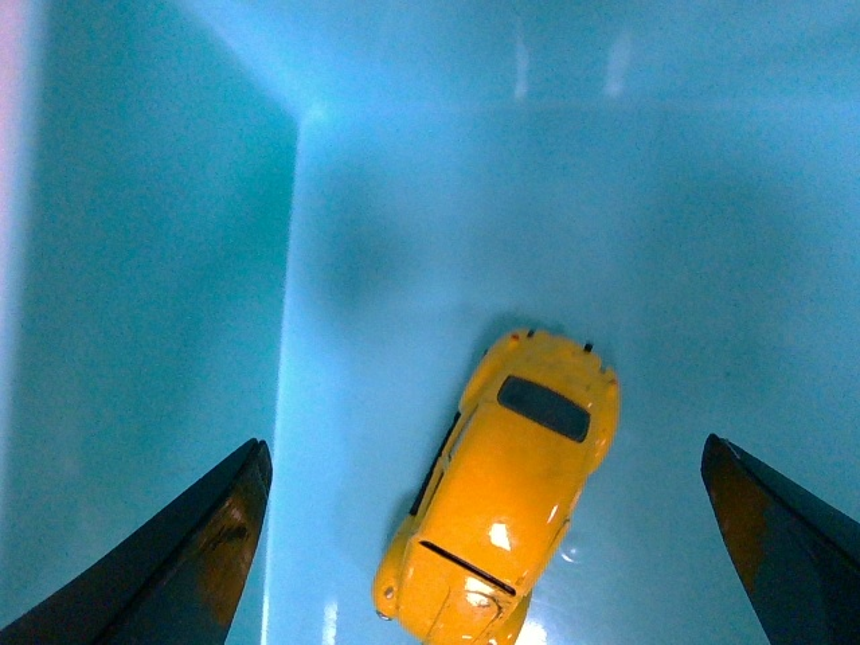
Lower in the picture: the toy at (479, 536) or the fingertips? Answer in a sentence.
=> In the picture, the toy at (479, 536) appears lower than the fingertips.
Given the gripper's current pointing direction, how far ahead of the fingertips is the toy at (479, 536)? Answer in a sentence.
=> The gripper's remaining advance to be level with the toy at (479, 536) is 2 centimeters.
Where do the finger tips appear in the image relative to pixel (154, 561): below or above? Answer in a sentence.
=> The finger tips appear above pixel (154, 561) in the image.
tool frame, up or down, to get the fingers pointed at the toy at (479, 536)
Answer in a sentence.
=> In the end effector's frame, pointing straight at the toy at (479, 536) requires the gripper to move down.
